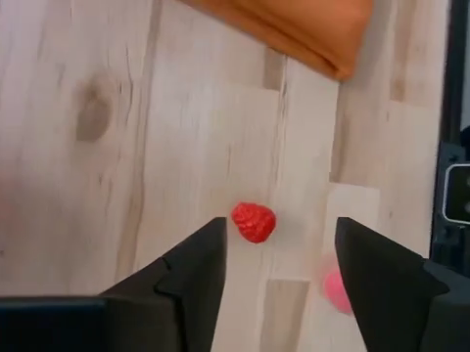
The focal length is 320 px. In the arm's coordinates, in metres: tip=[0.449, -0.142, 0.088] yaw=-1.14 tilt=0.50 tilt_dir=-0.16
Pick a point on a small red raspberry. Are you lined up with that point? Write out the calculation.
Small red raspberry: at (254, 222)
Where the gripper would land: (234, 218)
Offset right in the image: about 0.011 m
Offset up in the image: about -0.003 m
Image right, in the arm's axes = (cos(yaw), sin(yaw)) = (cos(-1.14), sin(-1.14)) = (0.418, -0.909)
Image up, in the arm's axes = (-sin(yaw), cos(yaw)) = (0.909, 0.418)
Move = offset right * image right + offset up * image up = 0.011 * (0.418, -0.909) + (-0.003) * (0.909, 0.418) = (0.002, -0.011) m
Target = tip + move = (0.449, -0.142) + (0.002, -0.011) = (0.451, -0.153) m
Length of the move = sqrt(0.002^2 + (-0.011)^2) = 0.011 m
Lined up (within 0.02 m)? 0.011 < 0.02, so yes
